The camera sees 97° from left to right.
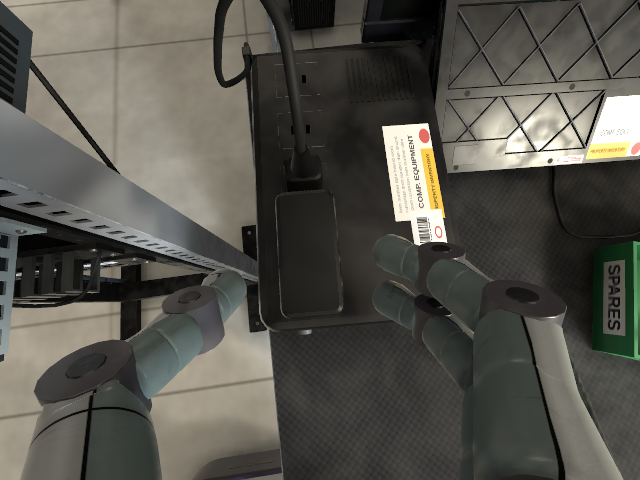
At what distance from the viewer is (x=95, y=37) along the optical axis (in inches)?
51.45

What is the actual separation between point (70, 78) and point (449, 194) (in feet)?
5.709

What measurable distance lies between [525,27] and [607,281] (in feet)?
0.819

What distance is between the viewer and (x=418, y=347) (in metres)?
0.276

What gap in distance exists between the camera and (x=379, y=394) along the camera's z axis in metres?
0.267

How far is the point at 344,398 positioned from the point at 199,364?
0.929 meters

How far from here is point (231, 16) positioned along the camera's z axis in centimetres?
133.9

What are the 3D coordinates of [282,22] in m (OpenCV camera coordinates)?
(-0.016, -0.095, 0.123)

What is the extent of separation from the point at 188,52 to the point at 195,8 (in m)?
0.251

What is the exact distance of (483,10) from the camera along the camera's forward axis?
23.6cm

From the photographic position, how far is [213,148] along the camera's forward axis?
1.194 meters

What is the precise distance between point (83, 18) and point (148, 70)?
0.445 meters

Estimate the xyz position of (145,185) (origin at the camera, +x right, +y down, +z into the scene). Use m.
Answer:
(-0.718, -0.224, 1.157)

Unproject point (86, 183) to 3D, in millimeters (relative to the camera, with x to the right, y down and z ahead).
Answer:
(-187, -45, 226)

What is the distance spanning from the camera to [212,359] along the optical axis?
1019mm

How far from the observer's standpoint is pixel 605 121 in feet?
0.913

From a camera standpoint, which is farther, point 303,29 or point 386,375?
point 303,29

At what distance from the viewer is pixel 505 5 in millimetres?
235

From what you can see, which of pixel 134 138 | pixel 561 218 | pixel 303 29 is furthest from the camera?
pixel 303 29

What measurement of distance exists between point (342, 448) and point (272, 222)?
0.215 m

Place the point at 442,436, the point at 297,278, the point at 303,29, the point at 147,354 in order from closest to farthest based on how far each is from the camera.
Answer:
the point at 147,354, the point at 297,278, the point at 442,436, the point at 303,29

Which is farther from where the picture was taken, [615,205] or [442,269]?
[615,205]

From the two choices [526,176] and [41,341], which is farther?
[41,341]
